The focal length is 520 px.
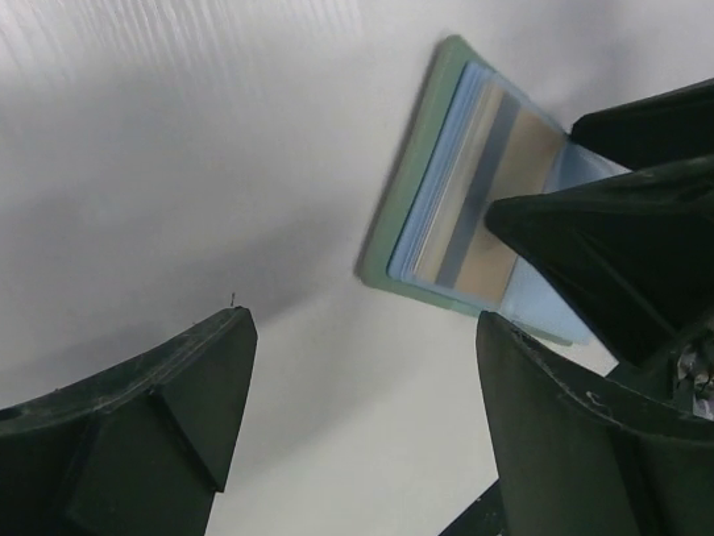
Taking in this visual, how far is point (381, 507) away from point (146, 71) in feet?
0.704

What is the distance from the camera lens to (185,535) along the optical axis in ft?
0.326

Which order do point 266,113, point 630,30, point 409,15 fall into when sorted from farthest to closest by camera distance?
point 630,30, point 409,15, point 266,113

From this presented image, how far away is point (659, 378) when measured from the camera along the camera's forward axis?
1.291 feet

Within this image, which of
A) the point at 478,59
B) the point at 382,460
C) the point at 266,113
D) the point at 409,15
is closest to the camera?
the point at 266,113

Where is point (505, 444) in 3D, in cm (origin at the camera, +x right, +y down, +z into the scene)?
(3.2, 3.8, 10.9)

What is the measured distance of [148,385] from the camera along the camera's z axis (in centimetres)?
8.8

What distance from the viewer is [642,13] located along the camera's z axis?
269 mm

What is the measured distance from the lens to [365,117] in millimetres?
188

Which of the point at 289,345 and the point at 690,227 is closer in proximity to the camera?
the point at 690,227

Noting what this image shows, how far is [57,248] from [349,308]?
104 mm

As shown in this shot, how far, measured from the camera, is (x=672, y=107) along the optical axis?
0.213m

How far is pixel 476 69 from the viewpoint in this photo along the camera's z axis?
0.207 metres

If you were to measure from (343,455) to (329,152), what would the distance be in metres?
0.131

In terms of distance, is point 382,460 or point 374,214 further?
point 382,460

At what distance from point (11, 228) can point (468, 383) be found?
206mm

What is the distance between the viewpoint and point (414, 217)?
0.208 m

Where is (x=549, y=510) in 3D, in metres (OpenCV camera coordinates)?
(0.031, 0.039, 0.080)

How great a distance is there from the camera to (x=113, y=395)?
0.083m

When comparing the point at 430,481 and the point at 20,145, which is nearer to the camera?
the point at 20,145

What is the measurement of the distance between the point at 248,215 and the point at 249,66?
0.155 ft

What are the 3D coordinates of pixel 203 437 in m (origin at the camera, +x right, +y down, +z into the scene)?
(-0.032, 0.035, 0.108)

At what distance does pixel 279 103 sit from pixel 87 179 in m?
0.063
